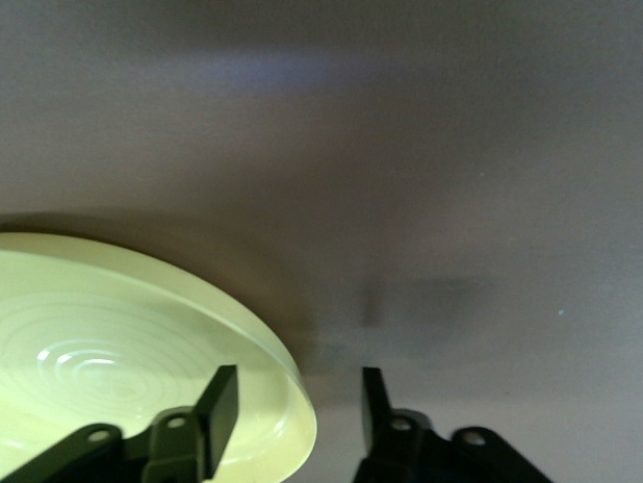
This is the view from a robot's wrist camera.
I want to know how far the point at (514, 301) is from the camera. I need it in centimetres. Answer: Looks like 14.5 cm.
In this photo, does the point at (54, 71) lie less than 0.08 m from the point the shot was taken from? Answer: No
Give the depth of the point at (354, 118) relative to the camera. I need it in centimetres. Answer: Somewhere near 10.5 cm.
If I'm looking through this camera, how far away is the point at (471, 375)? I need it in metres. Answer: Its depth is about 0.174 m.
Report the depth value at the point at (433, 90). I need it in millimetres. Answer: It's about 100 mm away.
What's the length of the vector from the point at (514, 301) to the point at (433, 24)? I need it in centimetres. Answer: My estimate is 10.0 cm.
